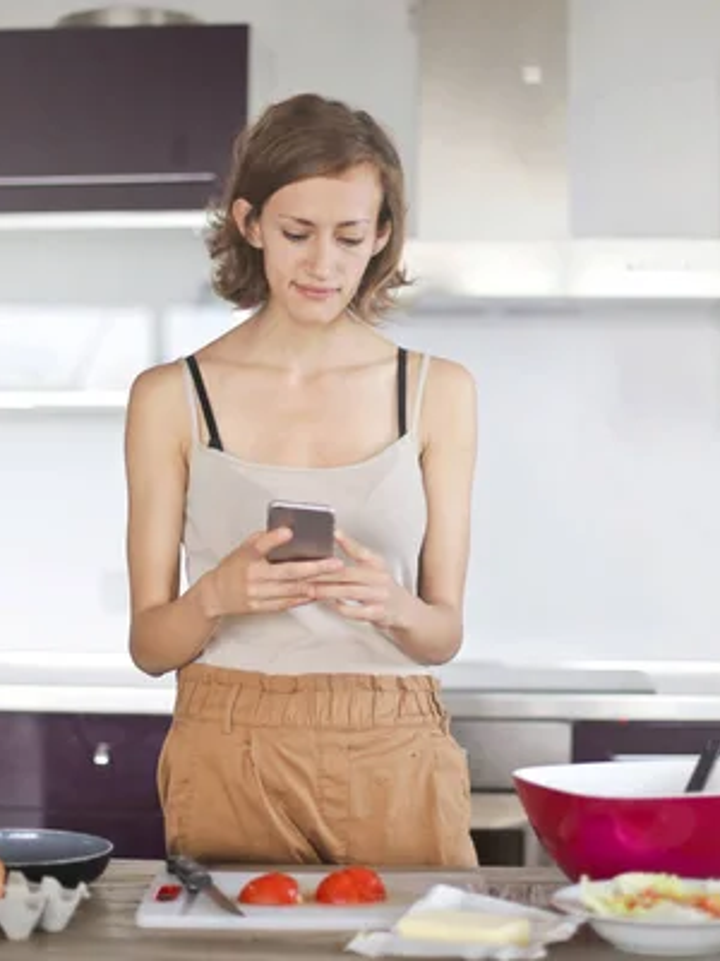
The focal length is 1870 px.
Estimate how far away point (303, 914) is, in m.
1.822
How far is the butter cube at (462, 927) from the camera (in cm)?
169.7
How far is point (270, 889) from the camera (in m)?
1.870
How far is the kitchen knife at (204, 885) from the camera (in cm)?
191.1
